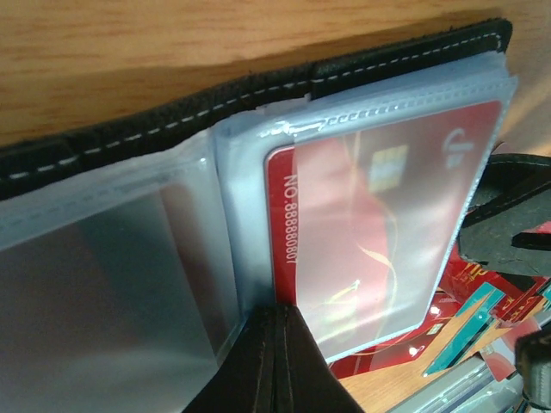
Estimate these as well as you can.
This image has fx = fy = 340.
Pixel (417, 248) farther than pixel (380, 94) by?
approx. 28 mm
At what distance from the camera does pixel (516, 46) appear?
approx. 91 mm
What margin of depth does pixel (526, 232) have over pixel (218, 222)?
approx. 36 mm
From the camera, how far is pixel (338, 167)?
approx. 67 mm
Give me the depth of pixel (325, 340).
approx. 108 mm
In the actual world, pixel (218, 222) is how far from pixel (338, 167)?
approx. 26 mm
